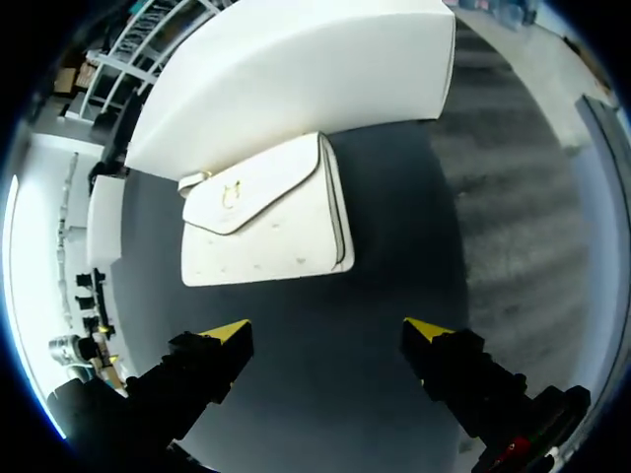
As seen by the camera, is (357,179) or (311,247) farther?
(357,179)

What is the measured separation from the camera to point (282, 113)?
0.178 meters

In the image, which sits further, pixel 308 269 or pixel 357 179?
pixel 357 179

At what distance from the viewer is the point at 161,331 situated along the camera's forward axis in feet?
1.164

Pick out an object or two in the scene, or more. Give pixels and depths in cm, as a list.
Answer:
- white flap handbag (260, 217): 17.5 cm
- white block (295, 69): 12.2 cm

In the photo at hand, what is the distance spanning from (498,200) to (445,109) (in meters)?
0.119

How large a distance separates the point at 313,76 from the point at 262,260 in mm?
165

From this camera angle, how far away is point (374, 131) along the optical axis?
0.671 ft

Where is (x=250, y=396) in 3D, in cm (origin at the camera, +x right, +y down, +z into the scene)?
(-12.0, 24.3, 25.3)

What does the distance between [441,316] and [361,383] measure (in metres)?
0.117

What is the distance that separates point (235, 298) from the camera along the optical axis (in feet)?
0.857

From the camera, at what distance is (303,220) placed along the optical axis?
0.531ft

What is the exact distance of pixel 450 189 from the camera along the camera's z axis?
177 millimetres

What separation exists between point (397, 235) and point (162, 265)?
0.447 m

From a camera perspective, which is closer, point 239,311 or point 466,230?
point 466,230

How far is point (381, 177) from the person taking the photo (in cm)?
20.1

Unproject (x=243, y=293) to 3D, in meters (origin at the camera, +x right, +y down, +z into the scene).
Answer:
(-0.110, 0.064, 0.256)

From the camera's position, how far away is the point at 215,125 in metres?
0.172
